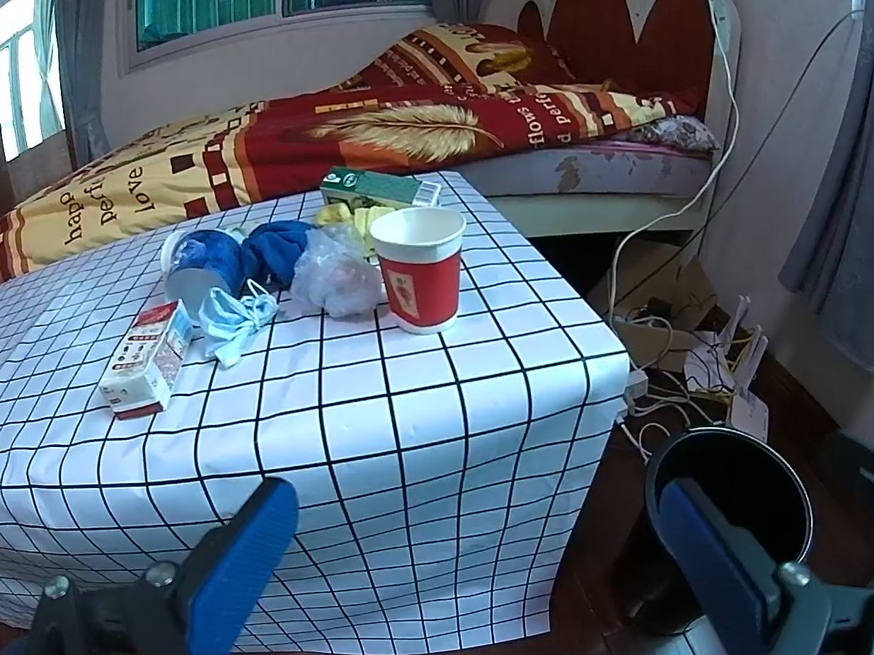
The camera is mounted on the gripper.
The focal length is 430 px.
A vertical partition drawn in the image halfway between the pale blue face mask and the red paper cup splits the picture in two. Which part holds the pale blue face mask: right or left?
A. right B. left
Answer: B
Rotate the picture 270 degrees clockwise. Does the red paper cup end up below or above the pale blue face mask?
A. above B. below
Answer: A
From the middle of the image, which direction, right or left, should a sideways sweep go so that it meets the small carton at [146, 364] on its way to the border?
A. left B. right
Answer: A
